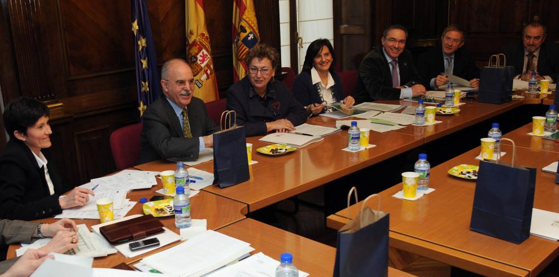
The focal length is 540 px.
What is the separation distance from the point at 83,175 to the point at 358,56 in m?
3.68

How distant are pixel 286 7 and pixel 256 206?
4.25 metres

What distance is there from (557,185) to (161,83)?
6.97 feet

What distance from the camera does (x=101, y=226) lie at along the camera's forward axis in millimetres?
2055

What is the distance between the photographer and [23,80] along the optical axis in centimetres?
368

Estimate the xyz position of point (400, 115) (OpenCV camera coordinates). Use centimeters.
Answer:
(86, -16, 380)

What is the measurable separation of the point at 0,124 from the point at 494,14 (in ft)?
19.0

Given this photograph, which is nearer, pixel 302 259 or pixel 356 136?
pixel 302 259

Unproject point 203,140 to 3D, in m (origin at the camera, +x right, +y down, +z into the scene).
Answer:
(-0.42, 0.01, 2.96)

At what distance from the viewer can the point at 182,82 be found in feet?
10.1

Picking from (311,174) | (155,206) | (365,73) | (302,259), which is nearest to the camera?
(302,259)

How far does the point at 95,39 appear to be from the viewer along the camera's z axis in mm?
4105

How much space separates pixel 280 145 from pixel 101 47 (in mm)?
1864

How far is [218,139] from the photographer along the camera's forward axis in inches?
95.3

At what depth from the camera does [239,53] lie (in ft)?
16.1

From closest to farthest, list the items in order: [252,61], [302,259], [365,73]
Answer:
[302,259], [252,61], [365,73]

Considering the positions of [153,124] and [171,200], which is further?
[153,124]

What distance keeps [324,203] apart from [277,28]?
2129 mm

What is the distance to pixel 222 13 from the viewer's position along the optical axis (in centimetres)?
501

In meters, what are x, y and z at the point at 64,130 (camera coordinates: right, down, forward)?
(-1.58, -0.06, 3.95)

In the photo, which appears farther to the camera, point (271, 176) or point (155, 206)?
point (271, 176)

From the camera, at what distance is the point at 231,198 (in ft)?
7.79

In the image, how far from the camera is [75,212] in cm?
225
